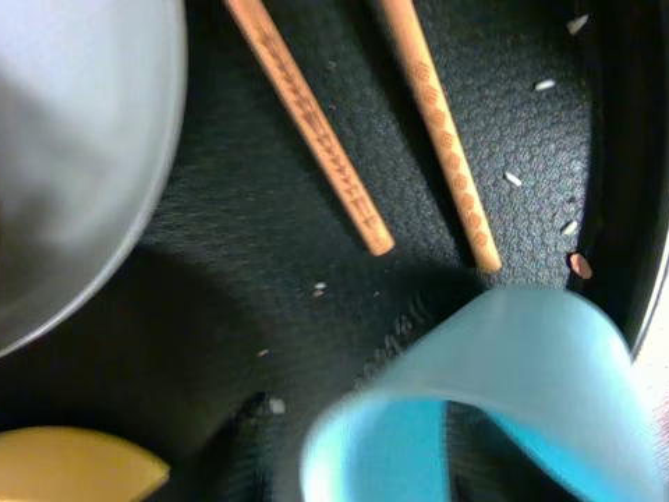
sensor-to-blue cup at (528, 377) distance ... 11.1 centimeters
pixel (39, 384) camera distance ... 15.5 centimeters
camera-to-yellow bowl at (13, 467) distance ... 12.6 centimeters
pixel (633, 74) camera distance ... 14.2 centimeters
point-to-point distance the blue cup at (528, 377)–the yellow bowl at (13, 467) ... 13.9 centimeters
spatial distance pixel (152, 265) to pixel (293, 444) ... 8.3 centimeters
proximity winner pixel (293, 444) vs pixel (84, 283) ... pixel (84, 283)
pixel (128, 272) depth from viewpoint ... 15.0 centimeters
